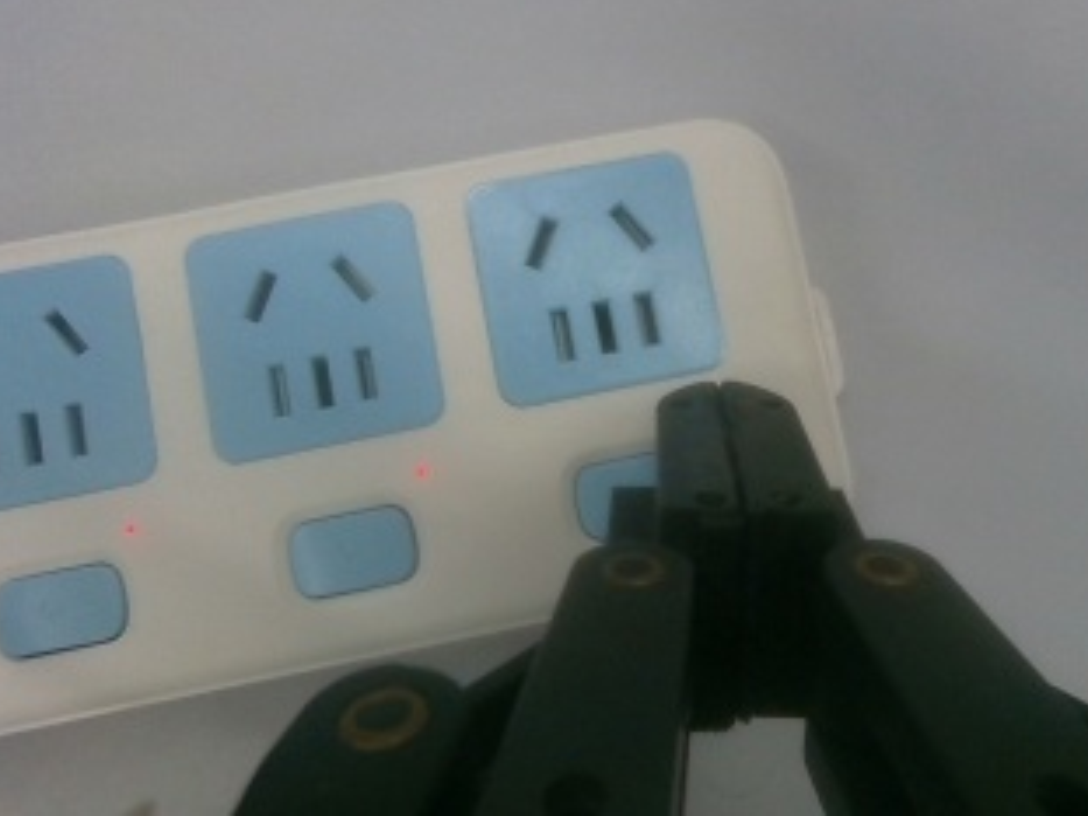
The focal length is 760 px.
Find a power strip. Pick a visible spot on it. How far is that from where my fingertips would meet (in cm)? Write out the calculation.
Where the fingertips would meet: pixel (709, 439), depth ≈ 11.2 cm
Power strip: pixel (281, 408), depth ≈ 11.0 cm
Ahead = object depth − fingertip depth = 11.0 − 11.2 = -0.2 cm
Right of the fingertips ≈ -6.2 cm
Down from the fingertips ≈ -0.5 cm
Total distance = √(ahead² + right² + down²) = √((-0.2)² + (-6.2)² + (-0.5)²) = 6.2 cm
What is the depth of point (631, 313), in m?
0.113
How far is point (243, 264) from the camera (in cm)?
11.1
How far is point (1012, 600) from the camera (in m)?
0.144
